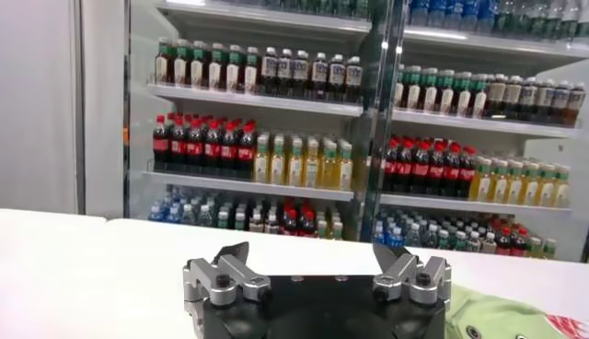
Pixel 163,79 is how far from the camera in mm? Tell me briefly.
Depth: 1243 millimetres.

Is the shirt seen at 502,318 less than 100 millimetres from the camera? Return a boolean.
False

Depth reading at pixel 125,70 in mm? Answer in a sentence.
The camera is 1117 millimetres from pixel 125,70.

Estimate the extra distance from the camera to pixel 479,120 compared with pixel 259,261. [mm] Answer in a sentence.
Pixel 479,120 sits 799 millimetres further back.

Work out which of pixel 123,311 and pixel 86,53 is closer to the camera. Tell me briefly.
Pixel 123,311, it seems.

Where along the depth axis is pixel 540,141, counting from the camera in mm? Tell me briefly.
About 1553 millimetres from the camera.

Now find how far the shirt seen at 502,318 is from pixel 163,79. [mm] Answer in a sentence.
They're about 1314 millimetres apart.

